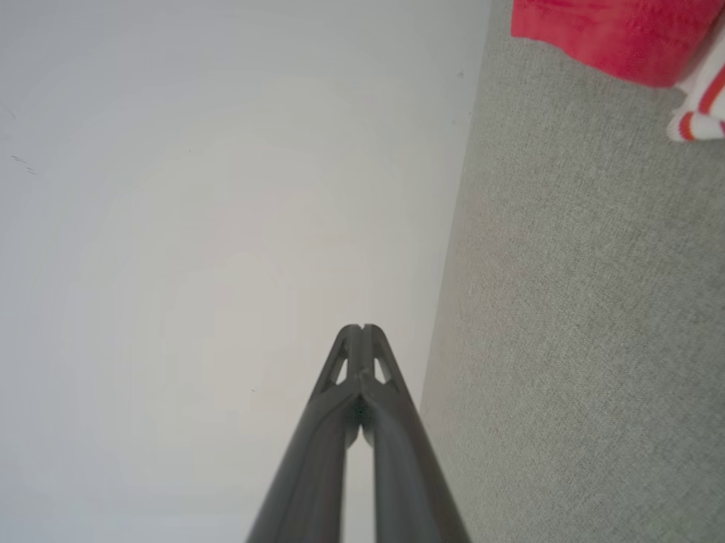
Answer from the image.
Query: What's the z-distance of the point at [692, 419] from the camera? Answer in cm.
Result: ~12.9 cm
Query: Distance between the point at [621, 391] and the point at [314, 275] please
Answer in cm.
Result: ~50.4 cm
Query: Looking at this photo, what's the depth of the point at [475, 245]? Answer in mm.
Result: ~316 mm
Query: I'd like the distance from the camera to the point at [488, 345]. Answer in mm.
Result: ~290 mm
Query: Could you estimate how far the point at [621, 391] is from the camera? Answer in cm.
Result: ~15.9 cm
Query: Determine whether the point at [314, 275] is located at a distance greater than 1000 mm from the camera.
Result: no
